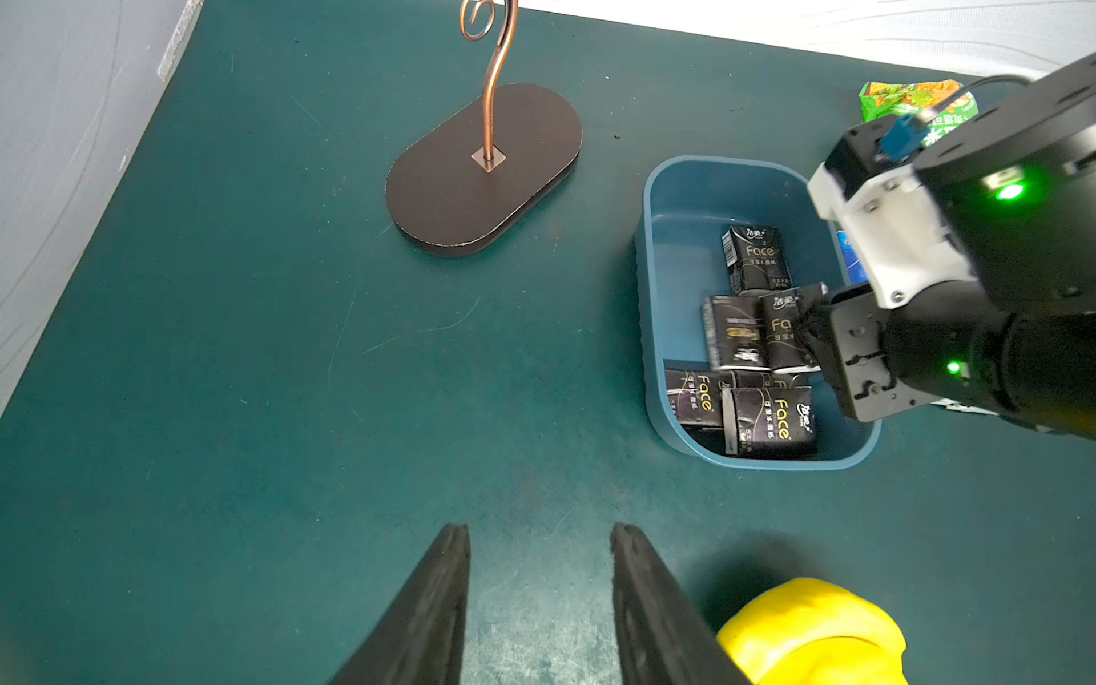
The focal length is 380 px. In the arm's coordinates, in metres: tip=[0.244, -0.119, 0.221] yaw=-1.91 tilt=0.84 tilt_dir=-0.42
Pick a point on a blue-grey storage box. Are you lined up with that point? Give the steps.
Blue-grey storage box: pixel (702, 193)
Spot straight below the gripper: (518, 511)
Offset right in the image ≈ 0.166 m
Offset up in the image ≈ 0.256 m
Image right, in the arm's axes = (cos(yaw), sin(yaw)) = (cos(-1.91), sin(-1.91)) = (-0.333, -0.943)
Image up, in the arm's axes = (-sin(yaw), cos(yaw)) = (0.943, -0.333)
Move = offset right · image right + offset up · image up = 0.166 · (-0.333, -0.943) + 0.256 · (0.943, -0.333) = (0.186, -0.242) m
Target = tip + move = (0.244, -0.119) + (0.186, -0.242) = (0.430, -0.361) m
Distance to move = √(0.186² + (-0.242)²) = 0.305 m
Lined up (within 0.02 m)? 0.305 ≥ 0.02, so no
